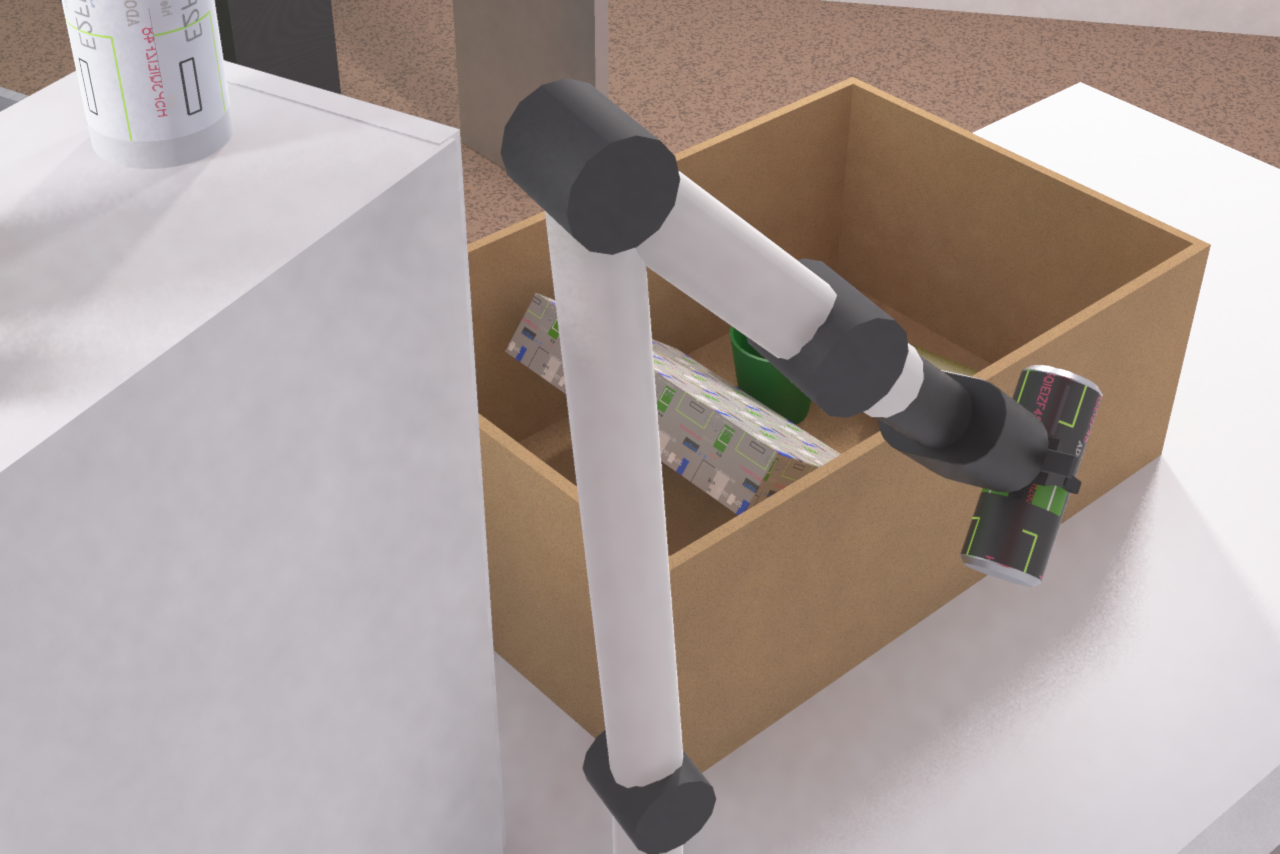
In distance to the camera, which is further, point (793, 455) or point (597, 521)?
point (793, 455)

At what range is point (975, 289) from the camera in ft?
5.447

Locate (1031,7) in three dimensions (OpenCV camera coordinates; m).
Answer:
(0.970, -1.040, 4.382)

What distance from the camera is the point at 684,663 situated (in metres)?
1.197

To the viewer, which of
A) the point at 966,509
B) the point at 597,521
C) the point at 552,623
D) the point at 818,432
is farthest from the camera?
the point at 818,432

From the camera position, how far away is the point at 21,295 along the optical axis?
77.1cm

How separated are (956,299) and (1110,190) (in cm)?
37.2

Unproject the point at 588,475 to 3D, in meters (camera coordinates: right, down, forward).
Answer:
(-0.026, 0.025, 0.906)

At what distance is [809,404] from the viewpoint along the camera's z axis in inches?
63.23

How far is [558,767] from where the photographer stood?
4.226 feet

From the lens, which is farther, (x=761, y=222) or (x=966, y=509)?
(x=761, y=222)

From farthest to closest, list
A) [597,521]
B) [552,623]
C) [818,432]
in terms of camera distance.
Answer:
[818,432] → [552,623] → [597,521]

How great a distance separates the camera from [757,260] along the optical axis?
0.847 metres

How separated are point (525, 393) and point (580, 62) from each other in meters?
1.961

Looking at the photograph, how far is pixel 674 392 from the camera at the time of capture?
136.2 centimetres

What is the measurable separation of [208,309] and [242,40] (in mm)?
2613

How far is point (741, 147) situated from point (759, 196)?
0.067 metres

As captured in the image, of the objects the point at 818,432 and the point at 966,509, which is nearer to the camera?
the point at 966,509

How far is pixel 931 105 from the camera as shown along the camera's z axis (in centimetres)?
402.1

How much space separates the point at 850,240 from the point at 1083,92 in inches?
21.29

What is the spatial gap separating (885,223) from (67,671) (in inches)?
44.22

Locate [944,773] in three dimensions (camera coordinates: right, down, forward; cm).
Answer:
(22.1, 25.2, 128.5)

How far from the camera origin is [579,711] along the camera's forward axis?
1.312m
